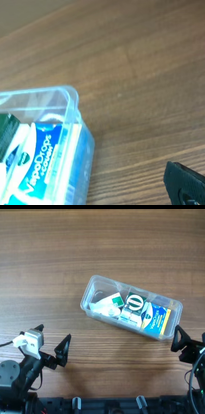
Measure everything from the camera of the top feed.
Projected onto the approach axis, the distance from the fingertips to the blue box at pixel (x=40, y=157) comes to 109 millimeters.
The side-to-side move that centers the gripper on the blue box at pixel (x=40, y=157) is 51 millimeters left.
